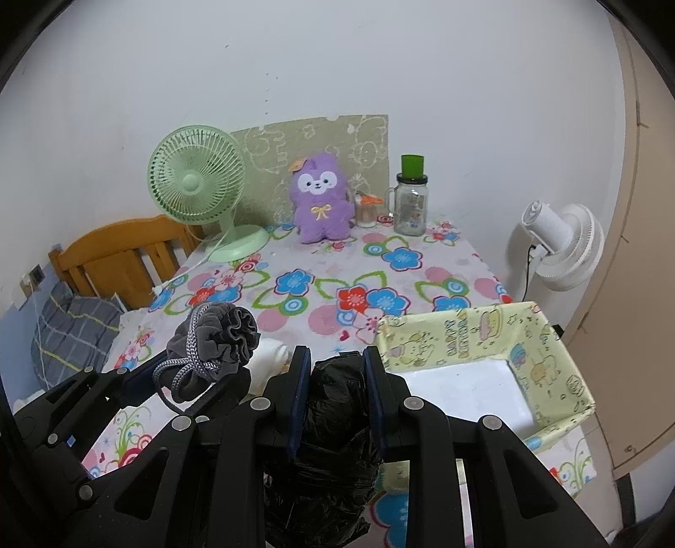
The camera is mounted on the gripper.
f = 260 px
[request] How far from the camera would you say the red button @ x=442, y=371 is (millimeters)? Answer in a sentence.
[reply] I can't find the red button in this picture.
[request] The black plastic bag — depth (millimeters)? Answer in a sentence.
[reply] The black plastic bag appears at a camera distance of 97 millimetres.
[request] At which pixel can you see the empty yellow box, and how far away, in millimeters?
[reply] x=544, y=337, 213 millimetres
